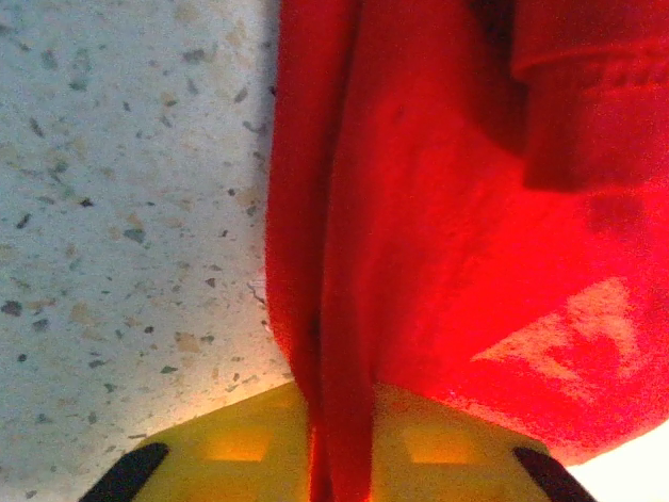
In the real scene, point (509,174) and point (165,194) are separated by 6.9 cm, point to point.
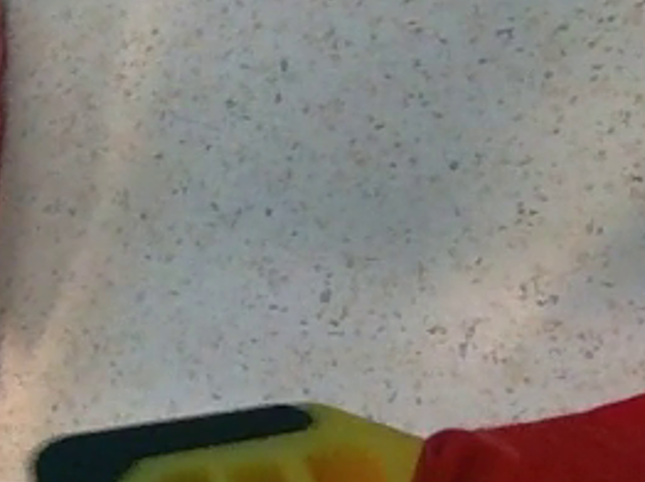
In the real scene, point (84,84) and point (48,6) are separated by 4.6 cm, point to point.
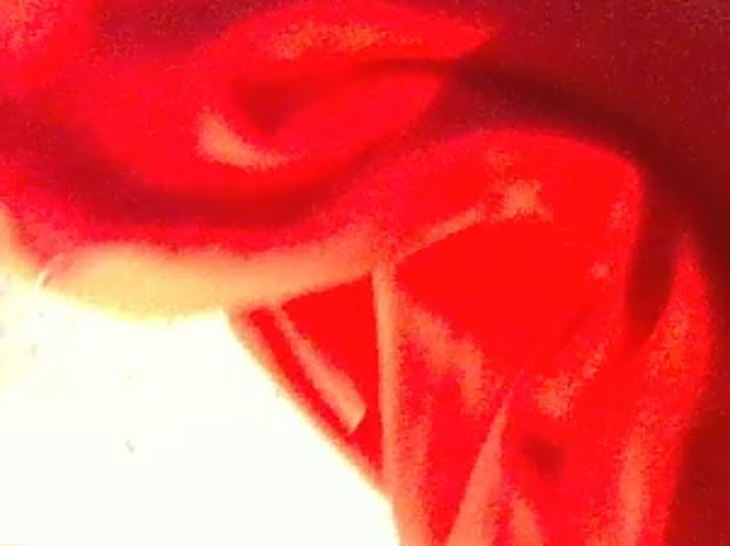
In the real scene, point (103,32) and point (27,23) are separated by 1.8 cm, point to point.
